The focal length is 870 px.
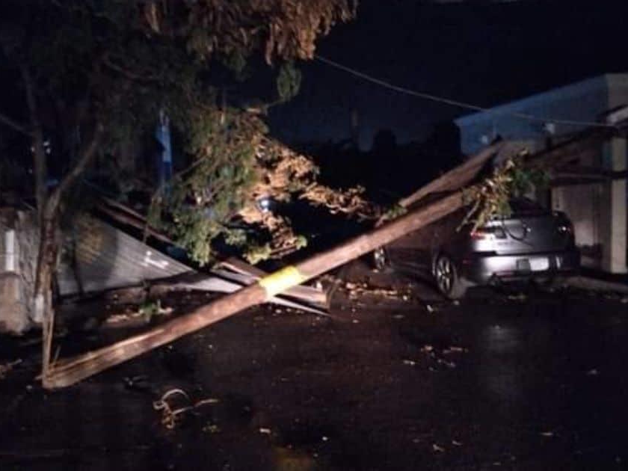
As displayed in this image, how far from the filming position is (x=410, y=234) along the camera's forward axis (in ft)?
50.8

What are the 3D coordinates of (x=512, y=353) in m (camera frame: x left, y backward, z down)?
(-2.20, -9.66, 1.31)

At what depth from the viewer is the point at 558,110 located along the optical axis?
2121 cm

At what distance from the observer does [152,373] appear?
353 inches

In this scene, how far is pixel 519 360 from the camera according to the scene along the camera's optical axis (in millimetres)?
9291

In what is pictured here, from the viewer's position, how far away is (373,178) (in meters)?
20.8

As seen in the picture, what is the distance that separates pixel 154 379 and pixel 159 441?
7.05ft

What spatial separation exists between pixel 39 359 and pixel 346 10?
4939 mm

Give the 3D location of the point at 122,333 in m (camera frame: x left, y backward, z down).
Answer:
(2.39, -10.84, 1.22)

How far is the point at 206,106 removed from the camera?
27.4 feet

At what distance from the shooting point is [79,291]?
12.8 metres

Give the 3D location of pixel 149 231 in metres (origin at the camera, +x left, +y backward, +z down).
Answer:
(2.21, -11.66, -0.06)

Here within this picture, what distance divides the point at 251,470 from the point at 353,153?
1539 centimetres

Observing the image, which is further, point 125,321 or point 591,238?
point 591,238

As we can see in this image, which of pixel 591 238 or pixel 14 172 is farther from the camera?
pixel 591 238

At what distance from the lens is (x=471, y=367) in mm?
9041

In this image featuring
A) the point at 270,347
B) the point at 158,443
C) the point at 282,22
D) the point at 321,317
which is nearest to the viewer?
the point at 158,443

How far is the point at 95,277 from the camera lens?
12.8 meters

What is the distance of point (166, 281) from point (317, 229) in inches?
189

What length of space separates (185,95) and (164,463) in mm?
3546

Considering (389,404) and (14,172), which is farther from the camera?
(14,172)

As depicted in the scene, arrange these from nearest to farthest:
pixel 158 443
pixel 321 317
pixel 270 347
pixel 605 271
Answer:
pixel 158 443, pixel 270 347, pixel 321 317, pixel 605 271

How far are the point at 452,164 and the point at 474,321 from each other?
1169 cm
